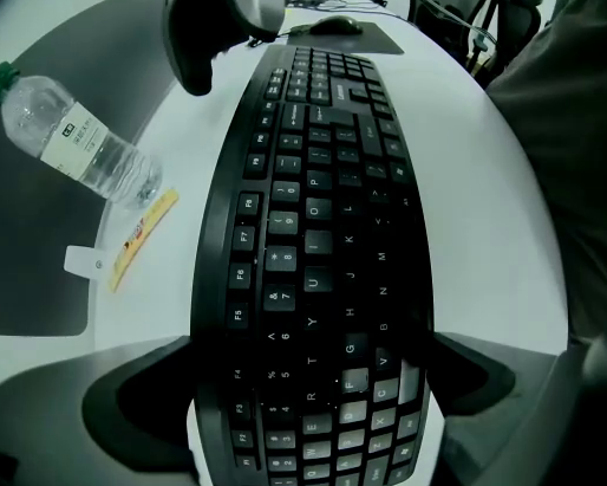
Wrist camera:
Of the spot at (276, 96) and the keyboard at (313, 274), the more remote from the camera is the spot at (276, 96).
Depth comparison of the spot at (413, 141) and the spot at (266, 136): the farther is the spot at (413, 141).
Straight-line distance, the spot at (217, 218) to the spot at (384, 395): 154 mm.
The camera sees the spot at (430, 216) at a depth of 120 mm.
The spot at (451, 177) is at a depth of 125 mm.
